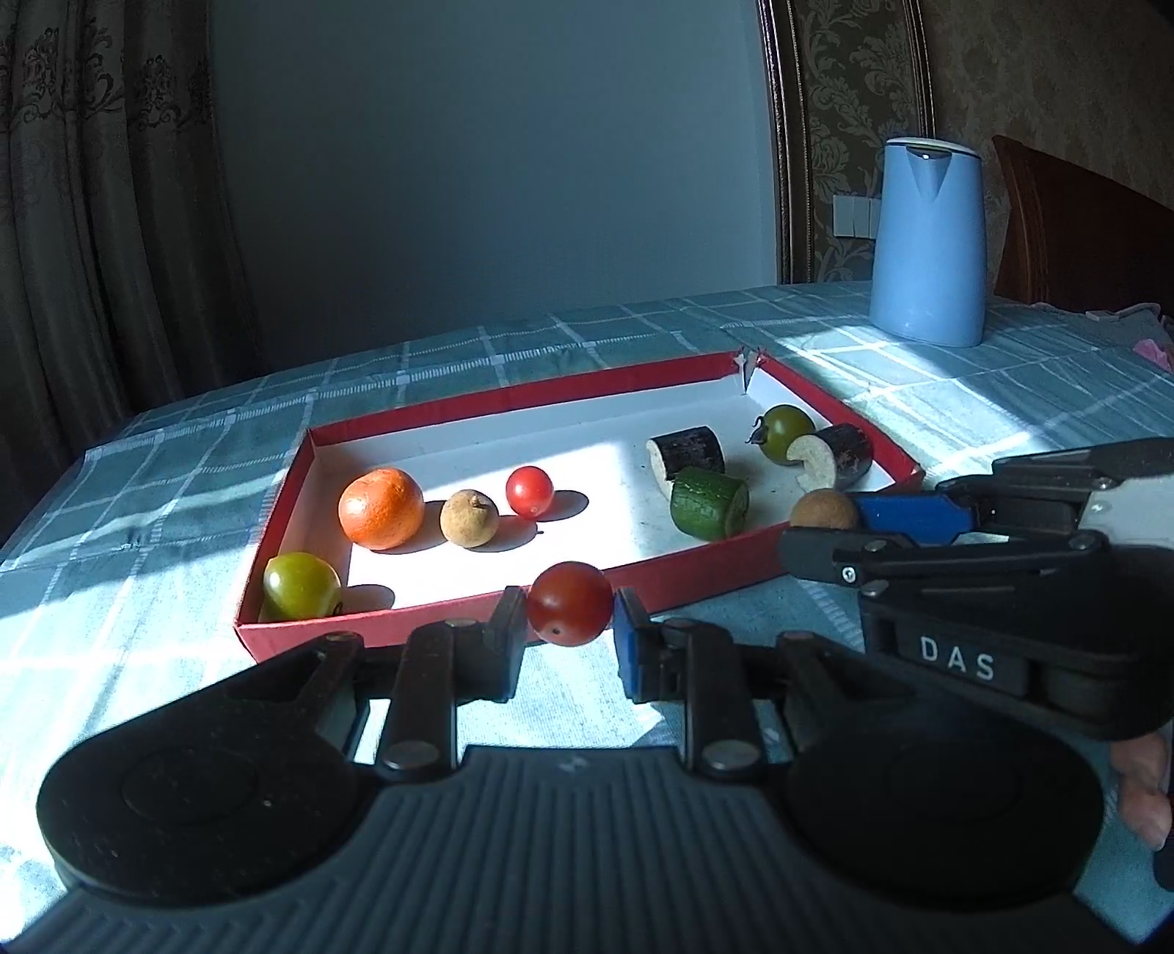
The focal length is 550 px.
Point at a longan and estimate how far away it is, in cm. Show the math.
Location: (468, 518)
Edges: (439, 519), (499, 519)
Size in pixels = 499 - 439 = 60 px
Actual size ~ 2.8 cm
Distance from the camera = focal length * actual size / size in pixels = 550 * 2.8 / 60 = 25.7 cm
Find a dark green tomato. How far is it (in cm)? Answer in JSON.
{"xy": [787, 430], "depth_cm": 28.7}
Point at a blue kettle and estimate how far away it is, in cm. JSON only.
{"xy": [929, 243], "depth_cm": 45.6}
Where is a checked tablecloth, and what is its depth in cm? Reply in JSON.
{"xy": [147, 470], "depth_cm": 38.1}
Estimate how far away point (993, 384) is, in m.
0.378
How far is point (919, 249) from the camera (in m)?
0.466
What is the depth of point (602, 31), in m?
0.861
